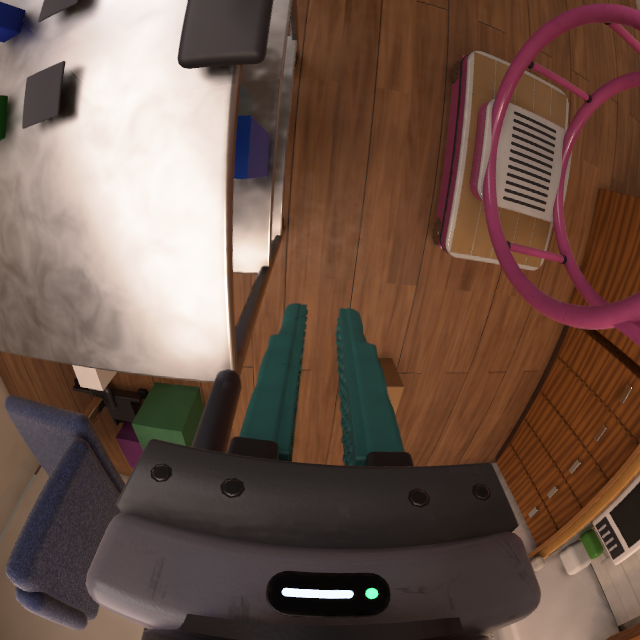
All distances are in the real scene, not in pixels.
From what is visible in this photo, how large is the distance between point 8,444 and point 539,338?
386.8 cm

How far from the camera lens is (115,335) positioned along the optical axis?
0.297m

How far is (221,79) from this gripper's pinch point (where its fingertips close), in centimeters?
21.8

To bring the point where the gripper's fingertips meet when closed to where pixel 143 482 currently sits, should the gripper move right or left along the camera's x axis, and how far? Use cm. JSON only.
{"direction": "left", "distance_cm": 3.6}

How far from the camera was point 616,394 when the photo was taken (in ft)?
3.178

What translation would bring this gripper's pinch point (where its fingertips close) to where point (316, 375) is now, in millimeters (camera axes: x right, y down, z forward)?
(-18, 268, 1301)

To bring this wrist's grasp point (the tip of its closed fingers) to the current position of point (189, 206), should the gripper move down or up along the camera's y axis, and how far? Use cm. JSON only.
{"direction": "up", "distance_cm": 10.0}

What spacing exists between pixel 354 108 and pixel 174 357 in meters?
1.069

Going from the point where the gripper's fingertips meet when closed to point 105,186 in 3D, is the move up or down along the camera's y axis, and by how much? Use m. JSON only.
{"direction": "up", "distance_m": 0.127}

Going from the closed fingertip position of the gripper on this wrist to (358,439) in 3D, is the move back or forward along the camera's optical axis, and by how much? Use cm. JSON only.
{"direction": "back", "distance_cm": 8.7}

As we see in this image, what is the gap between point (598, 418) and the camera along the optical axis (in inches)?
41.73

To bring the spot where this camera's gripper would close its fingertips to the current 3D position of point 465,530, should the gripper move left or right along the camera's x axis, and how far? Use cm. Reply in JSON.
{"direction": "right", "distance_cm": 2.7}

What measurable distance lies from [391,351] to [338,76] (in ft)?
3.950

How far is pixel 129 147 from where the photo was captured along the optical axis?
0.210m

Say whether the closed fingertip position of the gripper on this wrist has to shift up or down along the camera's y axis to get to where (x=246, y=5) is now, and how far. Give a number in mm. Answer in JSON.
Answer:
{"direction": "up", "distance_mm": 233}

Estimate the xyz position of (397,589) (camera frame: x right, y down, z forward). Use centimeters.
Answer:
(1.2, 4.3, 3.5)

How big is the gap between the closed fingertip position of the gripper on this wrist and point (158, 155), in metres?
0.209

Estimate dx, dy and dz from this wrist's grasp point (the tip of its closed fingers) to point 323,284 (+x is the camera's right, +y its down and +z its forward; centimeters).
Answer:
(1.3, -14.6, 109.0)

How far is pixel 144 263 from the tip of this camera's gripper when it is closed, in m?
0.203

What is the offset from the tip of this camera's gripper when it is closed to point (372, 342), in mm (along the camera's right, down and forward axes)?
(240, 103, 1229)
